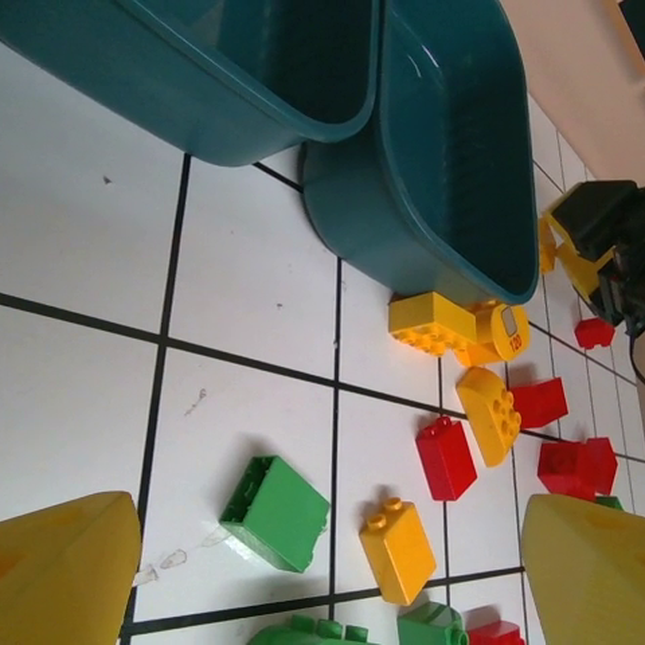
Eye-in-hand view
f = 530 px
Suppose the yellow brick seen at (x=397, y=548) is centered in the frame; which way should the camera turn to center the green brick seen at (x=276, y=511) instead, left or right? Left.
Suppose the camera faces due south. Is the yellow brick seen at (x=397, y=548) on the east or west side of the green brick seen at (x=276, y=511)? West.
